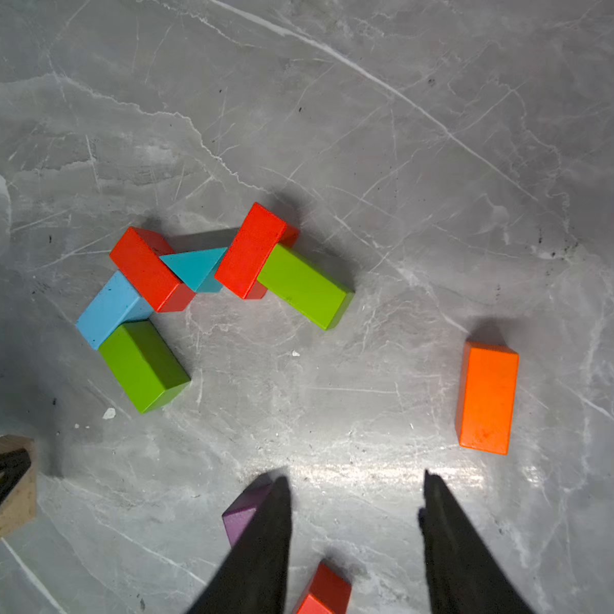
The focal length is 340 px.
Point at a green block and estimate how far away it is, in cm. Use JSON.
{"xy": [150, 374], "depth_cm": 26.1}
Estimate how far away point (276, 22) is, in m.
0.271
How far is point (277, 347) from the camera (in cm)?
27.1
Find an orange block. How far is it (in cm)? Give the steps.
Location: (487, 389)
Edge pixels: (480, 449), (492, 346)
Span in the image = sqrt((492 - 480)^2 + (449 - 346)^2) = 104 px
Real span ≈ 6.1 cm
Distance = focal length * real span / span in the image = 340 * 6.1 / 104 = 19.9 cm
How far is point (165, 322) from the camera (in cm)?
29.0
